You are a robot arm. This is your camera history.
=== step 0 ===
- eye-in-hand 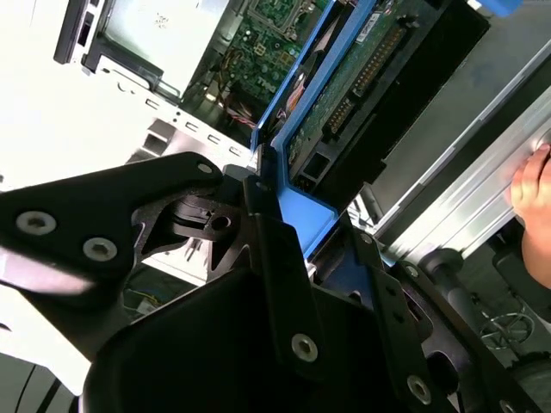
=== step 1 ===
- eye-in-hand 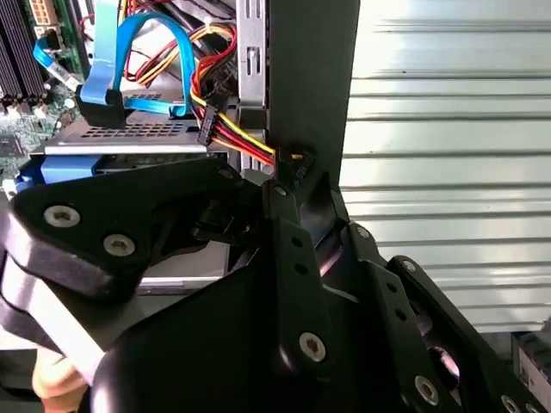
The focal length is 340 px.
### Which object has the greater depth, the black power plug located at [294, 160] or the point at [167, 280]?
The point at [167, 280]

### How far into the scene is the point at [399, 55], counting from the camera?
30.4 cm

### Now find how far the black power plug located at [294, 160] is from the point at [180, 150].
7.0 cm

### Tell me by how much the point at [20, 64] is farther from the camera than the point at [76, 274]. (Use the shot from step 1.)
21.2 cm

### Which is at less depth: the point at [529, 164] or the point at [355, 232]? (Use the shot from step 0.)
The point at [355, 232]

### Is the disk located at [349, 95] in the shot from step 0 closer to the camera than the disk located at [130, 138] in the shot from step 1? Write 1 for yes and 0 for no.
1

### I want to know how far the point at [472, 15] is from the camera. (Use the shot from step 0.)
10.3 cm

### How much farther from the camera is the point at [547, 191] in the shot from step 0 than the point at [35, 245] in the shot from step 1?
41.1 cm

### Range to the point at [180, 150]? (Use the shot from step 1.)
18.9 cm

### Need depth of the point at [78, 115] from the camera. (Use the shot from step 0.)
46.9 cm

